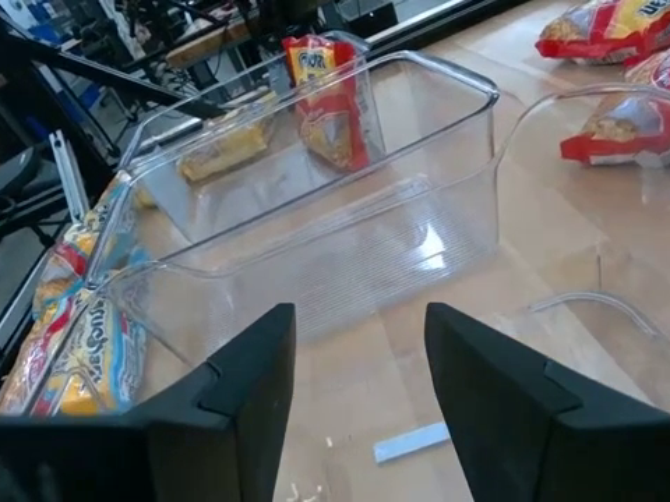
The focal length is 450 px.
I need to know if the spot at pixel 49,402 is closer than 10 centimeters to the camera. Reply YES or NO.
NO
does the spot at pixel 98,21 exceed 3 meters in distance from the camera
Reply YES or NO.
NO
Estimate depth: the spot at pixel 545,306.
24.5 centimeters
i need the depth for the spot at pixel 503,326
24.4 centimeters
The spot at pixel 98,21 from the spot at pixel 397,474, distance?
222.4 centimeters
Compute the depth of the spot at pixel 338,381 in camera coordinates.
25.3 centimeters
